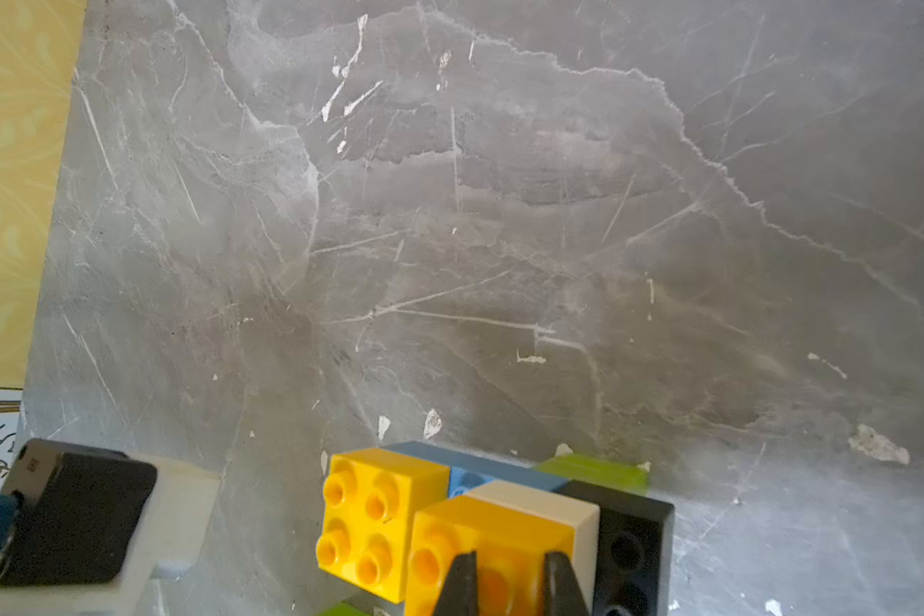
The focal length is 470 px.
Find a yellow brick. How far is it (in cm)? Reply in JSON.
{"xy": [382, 484], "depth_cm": 11.6}
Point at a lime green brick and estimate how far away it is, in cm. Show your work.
Position in the image: (622, 472)
Opposite edges: (547, 460), (648, 483)
Size in the image = √((648 - 547)² + (483 - 460)²) = 104 px
Physical size ≈ 3.2 cm
Distance from the camera = focal length · physical size / size in the image = 470 · 3.2 / 104 = 14.5 cm
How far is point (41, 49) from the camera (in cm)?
44.0
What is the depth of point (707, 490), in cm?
15.1
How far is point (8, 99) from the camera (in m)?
0.435
